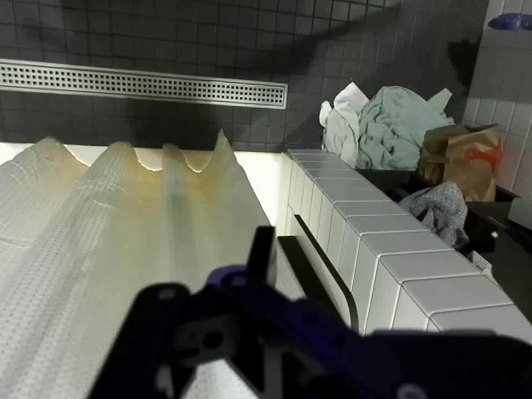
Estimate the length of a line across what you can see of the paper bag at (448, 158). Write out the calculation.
Physical size: about 22.2 cm
Endpoints: (421, 154), (498, 166)
Size in the image = sqrt((498 - 421)^2 + (166 - 154)^2) = 78 px
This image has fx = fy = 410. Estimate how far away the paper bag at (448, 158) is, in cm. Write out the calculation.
Depth = focal length * physical size / size in the image = 410 * 22.2 / 78 = 116.7 cm
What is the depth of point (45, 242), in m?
0.612
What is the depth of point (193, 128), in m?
1.167
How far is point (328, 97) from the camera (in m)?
1.256
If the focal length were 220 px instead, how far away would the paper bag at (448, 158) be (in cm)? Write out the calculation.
Depth = focal length * physical size / size in the image = 220 * 22.2 / 78 = 62.6 cm
